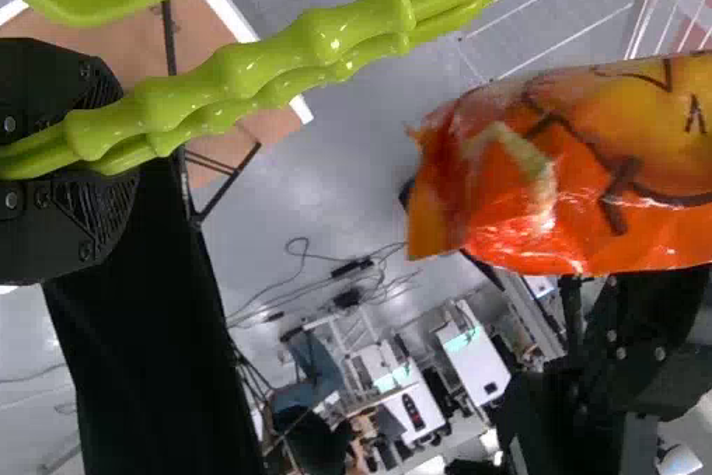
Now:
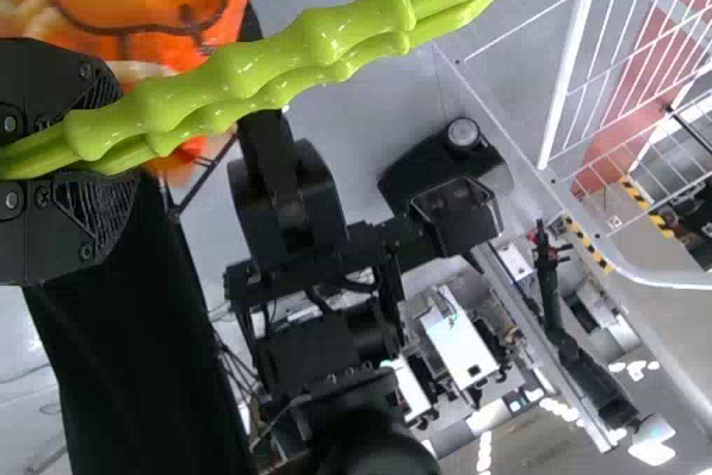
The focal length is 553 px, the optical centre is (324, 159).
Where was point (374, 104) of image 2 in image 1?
[399, 116]
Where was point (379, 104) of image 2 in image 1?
[403, 116]
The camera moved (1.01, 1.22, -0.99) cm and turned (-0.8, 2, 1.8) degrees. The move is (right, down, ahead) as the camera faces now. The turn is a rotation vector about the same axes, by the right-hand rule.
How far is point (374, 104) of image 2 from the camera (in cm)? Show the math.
Same point in image 1: (399, 116)
Lens distortion: small
With the camera's turn undone = (399, 116) rotated by (0.8, -2, -1.8) degrees = (378, 106)
Parallax in x = 378 − 374 = 4 px, too small to triangulate
Estimated depth ≈ 210.9 cm
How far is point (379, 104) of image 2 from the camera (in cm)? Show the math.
Same point in image 1: (403, 116)
Lens distortion: small
With the camera's turn undone = (403, 116) rotated by (0.8, -2, -1.8) degrees = (382, 106)
Parallax in x = 382 − 379 = 3 px, too small to triangulate
Estimated depth ≈ 211.9 cm
